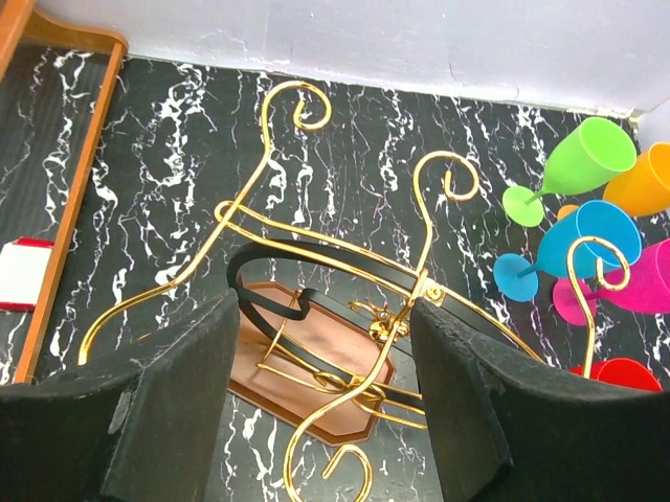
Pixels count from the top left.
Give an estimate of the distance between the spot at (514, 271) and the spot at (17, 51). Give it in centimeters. around 76.3 cm
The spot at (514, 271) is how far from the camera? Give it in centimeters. around 60.3 cm
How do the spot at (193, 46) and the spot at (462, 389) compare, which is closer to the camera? the spot at (462, 389)
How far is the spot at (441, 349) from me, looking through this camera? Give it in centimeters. around 10.7 cm
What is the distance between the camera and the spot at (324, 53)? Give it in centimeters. around 64.3 cm
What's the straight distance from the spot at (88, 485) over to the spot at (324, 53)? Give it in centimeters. around 67.9 cm
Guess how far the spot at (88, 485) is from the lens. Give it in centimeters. around 6.3 cm
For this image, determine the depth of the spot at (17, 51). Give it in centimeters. around 55.3 cm
